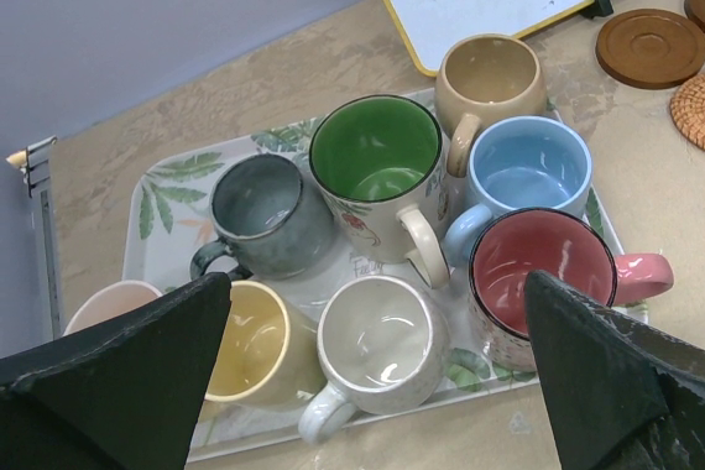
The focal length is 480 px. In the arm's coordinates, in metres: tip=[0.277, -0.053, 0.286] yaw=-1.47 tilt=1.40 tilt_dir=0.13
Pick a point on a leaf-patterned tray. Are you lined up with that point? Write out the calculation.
Leaf-patterned tray: at (168, 219)
Going straight down, the gripper lands at: (447, 416)
Gap right in the image ~ -0.278 m
Gap up in the image ~ 0.196 m
Image right, in the arm's axes = (cos(yaw), sin(yaw)) = (cos(-1.47), sin(-1.47)) = (0.101, -0.995)
Image up, in the arm's axes = (-sin(yaw), cos(yaw)) = (0.995, 0.101)
Move = gap right * image right + gap up * image up = -0.278 * (0.101, -0.995) + 0.196 * (0.995, 0.101) = (0.167, 0.296) m
Target = tip + move = (0.277, -0.053) + (0.167, 0.296) = (0.444, 0.243) m
Distance to move = sqrt(0.167**2 + 0.296**2) = 0.340 m
Lined up (within 0.02 m)? 0.340 >= 0.02, so no
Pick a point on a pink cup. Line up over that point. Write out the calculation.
Pink cup: at (528, 240)
Going straight down, the gripper lands at: (447, 416)
Gap right in the image ~ 0.069 m
Gap up in the image ~ 0.096 m
Image right, in the arm's axes = (cos(yaw), sin(yaw)) = (cos(-1.47), sin(-1.47)) = (0.101, -0.995)
Image up, in the arm's axes = (-sin(yaw), cos(yaw)) = (0.995, 0.101)
Move = gap right * image right + gap up * image up = 0.069 * (0.101, -0.995) + 0.096 * (0.995, 0.101) = (0.102, -0.059) m
Target = tip + move = (0.277, -0.053) + (0.102, -0.059) = (0.379, -0.112) m
Distance to move = sqrt(0.102**2 + (-0.059)**2) = 0.118 m
Lined up before the move (within 0.02 m)? 0.118 >= 0.02, so no
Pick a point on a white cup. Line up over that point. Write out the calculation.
White cup: at (116, 299)
Going straight down, the gripper lands at: (447, 416)
Gap right in the image ~ -0.245 m
Gap up in the image ~ 0.078 m
Image right, in the arm's axes = (cos(yaw), sin(yaw)) = (cos(-1.47), sin(-1.47)) = (0.101, -0.995)
Image up, in the arm's axes = (-sin(yaw), cos(yaw)) = (0.995, 0.101)
Move = gap right * image right + gap up * image up = -0.245 * (0.101, -0.995) + 0.078 * (0.995, 0.101) = (0.053, 0.252) m
Target = tip + move = (0.277, -0.053) + (0.053, 0.252) = (0.330, 0.199) m
Distance to move = sqrt(0.053**2 + 0.252**2) = 0.258 m
Lined up before the move (within 0.02 m)? 0.258 >= 0.02, so no
